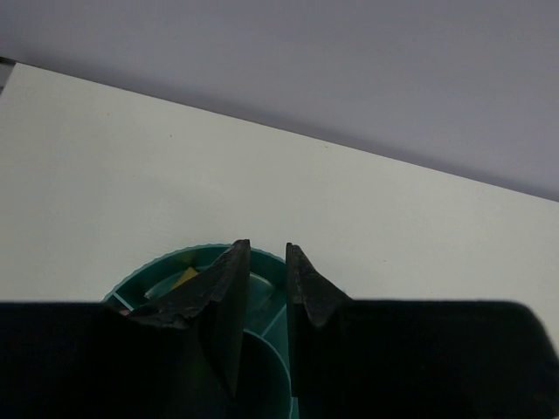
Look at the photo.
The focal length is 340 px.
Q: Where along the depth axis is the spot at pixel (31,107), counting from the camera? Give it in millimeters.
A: 282 mm
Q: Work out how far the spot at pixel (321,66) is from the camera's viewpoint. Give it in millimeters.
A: 260 mm
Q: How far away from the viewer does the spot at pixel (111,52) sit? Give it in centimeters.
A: 28.0 cm
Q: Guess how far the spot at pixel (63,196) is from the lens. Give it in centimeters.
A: 26.8 cm
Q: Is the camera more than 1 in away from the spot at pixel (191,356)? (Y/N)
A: Y
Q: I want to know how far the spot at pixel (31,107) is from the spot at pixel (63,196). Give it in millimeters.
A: 84 mm
